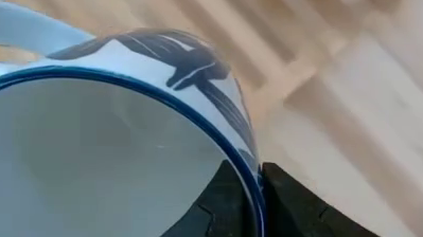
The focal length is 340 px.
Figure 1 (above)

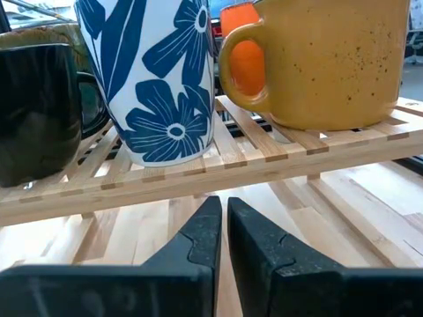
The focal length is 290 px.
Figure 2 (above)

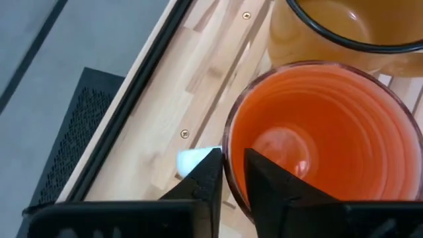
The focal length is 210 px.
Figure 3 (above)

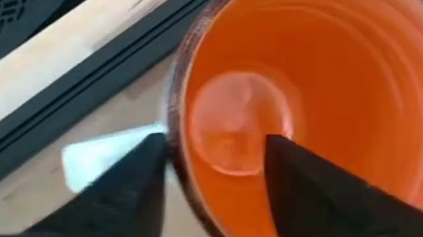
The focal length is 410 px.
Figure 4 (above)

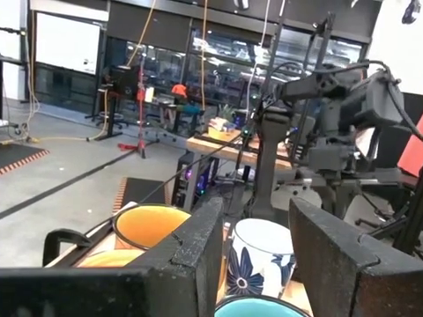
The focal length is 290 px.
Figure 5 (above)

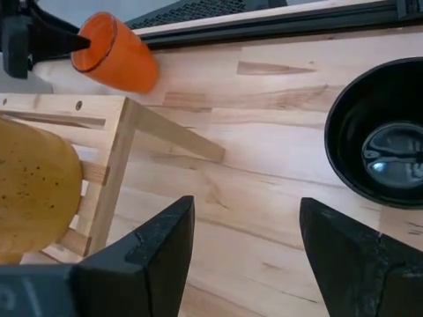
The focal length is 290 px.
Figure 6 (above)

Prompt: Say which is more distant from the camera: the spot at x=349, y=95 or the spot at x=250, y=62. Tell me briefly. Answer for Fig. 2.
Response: The spot at x=250, y=62, it's more distant.

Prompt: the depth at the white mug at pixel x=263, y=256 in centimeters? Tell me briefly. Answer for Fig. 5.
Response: Roughly 32 cm.

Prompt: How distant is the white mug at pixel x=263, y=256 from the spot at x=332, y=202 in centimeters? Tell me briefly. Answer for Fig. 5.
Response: Straight line: 17 cm.

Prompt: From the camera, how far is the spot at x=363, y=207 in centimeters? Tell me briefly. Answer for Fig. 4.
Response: Around 7 cm.

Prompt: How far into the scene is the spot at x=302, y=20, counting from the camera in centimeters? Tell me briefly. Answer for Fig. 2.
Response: I'd estimate 18 cm.

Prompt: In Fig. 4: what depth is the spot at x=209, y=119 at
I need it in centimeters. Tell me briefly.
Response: It's about 14 cm away.

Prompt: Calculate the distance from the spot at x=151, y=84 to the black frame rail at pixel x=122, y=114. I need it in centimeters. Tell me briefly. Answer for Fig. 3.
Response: roughly 8 cm

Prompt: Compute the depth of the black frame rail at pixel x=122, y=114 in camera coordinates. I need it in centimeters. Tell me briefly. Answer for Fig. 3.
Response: That's 38 cm.

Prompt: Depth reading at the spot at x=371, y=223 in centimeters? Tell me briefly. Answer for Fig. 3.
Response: Roughly 4 cm.

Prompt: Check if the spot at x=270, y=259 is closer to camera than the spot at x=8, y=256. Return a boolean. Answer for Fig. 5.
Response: True

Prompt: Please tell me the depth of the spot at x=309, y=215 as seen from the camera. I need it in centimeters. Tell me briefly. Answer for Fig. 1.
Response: Close to 7 cm.

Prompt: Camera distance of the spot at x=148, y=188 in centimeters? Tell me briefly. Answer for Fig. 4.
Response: 8 cm or so.

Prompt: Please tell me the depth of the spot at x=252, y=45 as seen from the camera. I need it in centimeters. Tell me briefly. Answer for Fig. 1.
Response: Roughly 24 cm.

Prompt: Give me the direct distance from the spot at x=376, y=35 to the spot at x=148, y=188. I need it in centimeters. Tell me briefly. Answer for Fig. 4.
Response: I get 8 cm.

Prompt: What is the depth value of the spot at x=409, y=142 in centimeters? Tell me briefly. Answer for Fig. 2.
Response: Roughly 20 cm.

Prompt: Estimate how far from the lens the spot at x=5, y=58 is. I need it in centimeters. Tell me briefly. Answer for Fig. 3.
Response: Around 136 cm.

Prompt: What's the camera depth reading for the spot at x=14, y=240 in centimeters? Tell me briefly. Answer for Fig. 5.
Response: I'd estimate 200 cm.

